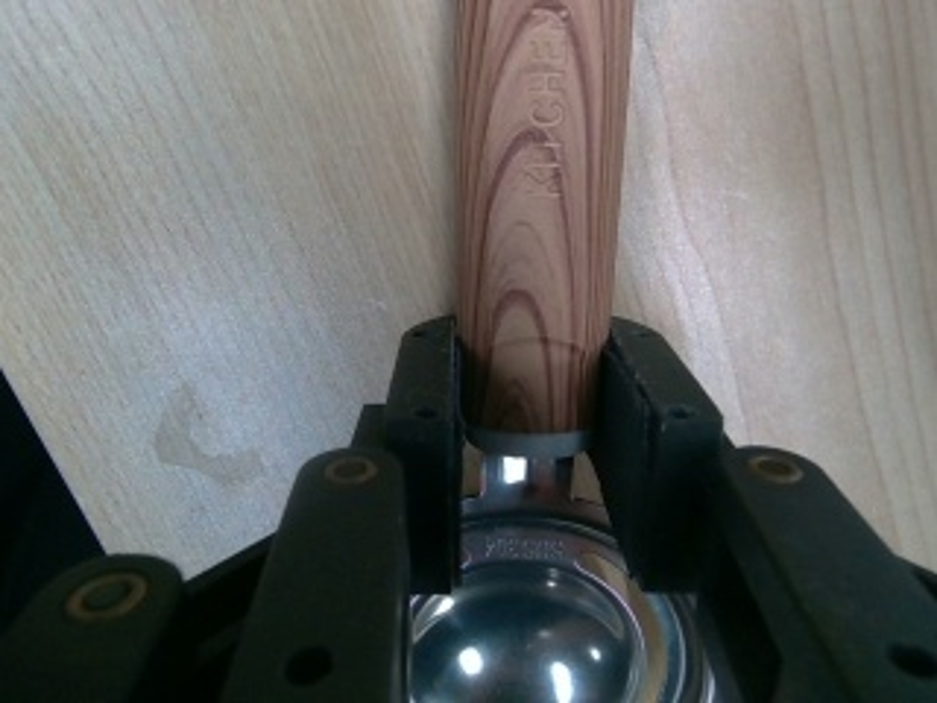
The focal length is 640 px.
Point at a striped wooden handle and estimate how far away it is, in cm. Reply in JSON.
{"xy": [546, 144], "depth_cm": 7.5}
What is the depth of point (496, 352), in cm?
8.3
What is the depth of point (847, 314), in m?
0.106
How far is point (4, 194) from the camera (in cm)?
9.9
